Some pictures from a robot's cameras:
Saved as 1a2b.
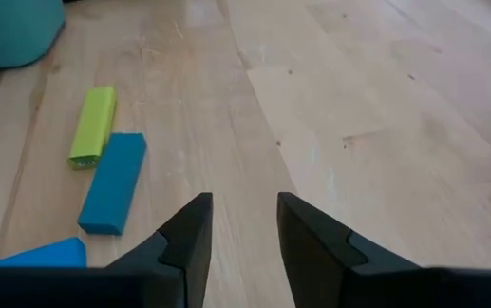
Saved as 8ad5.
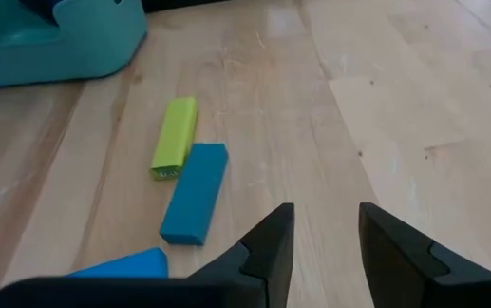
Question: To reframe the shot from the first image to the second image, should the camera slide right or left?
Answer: left

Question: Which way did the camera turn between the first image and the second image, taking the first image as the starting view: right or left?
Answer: left

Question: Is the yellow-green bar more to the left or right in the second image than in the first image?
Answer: right

